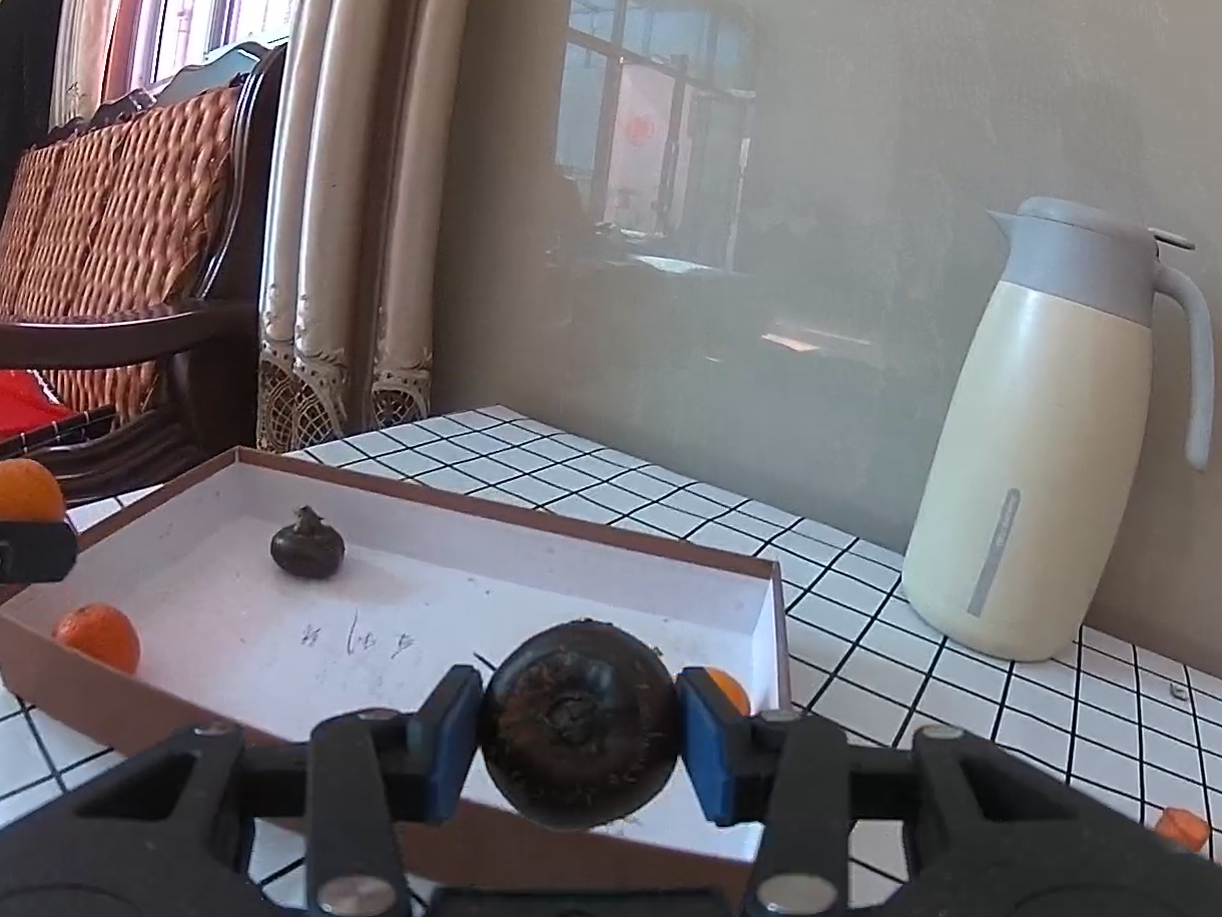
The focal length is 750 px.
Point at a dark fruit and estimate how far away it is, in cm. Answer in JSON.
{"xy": [578, 728], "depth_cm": 12.7}
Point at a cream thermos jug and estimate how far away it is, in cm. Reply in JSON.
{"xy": [1040, 443], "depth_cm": 36.1}
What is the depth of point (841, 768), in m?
0.080
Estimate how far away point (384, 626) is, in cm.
36.2
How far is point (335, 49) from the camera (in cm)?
60.7
